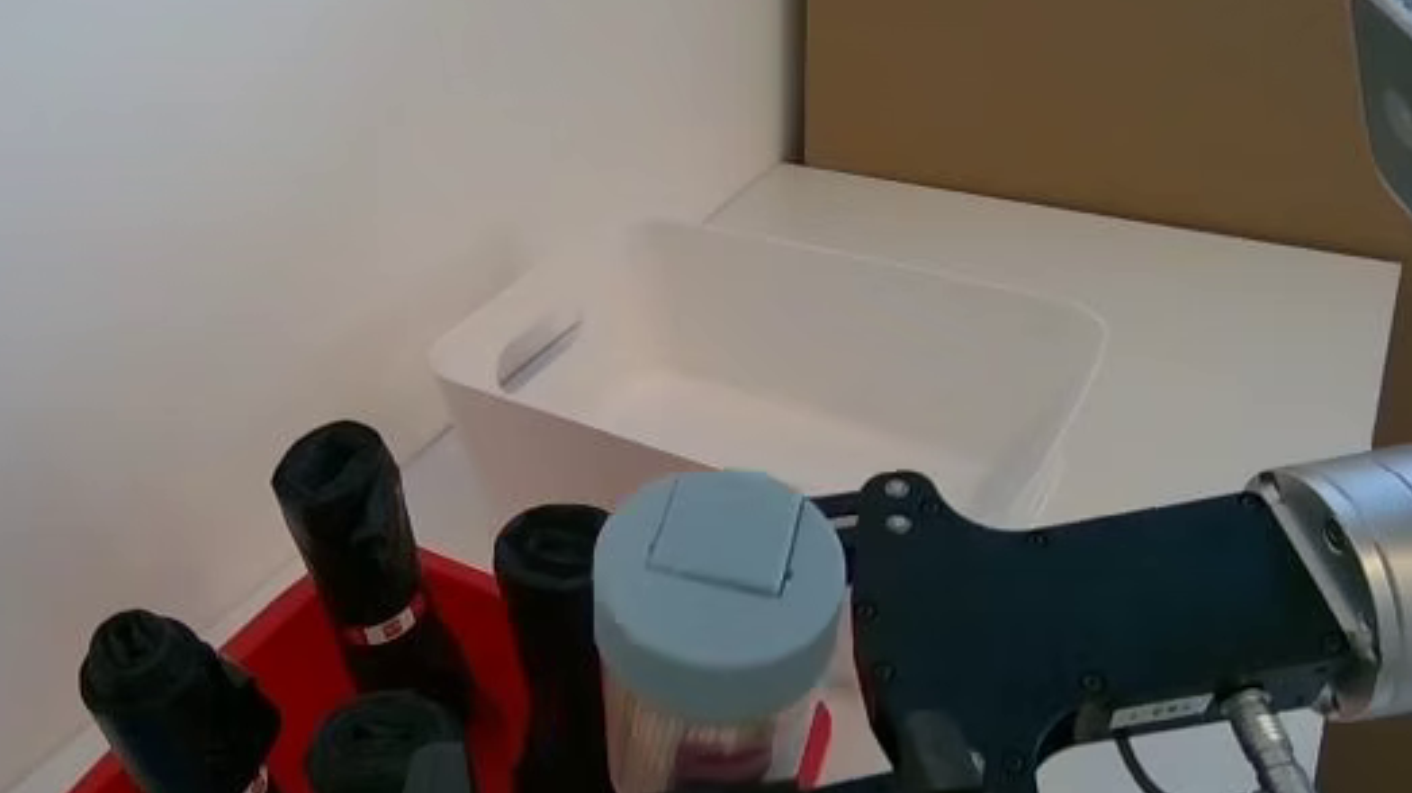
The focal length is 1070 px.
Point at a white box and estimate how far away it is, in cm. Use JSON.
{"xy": [657, 349], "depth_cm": 68.6}
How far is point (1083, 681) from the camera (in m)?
0.221
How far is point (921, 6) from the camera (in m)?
0.880
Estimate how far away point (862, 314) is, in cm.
59.9
